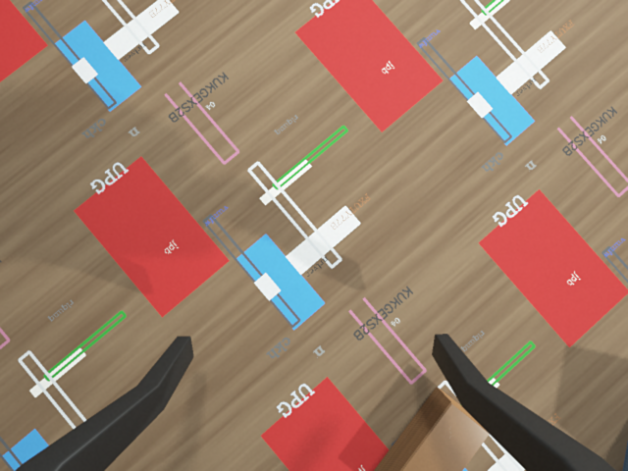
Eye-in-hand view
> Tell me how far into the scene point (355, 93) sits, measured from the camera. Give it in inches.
6.5 inches.
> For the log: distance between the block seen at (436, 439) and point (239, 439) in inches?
4.1 inches.
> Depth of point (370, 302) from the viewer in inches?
6.3 inches.
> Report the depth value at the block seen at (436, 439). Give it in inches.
5.6 inches.
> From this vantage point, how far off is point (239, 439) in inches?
6.1 inches.
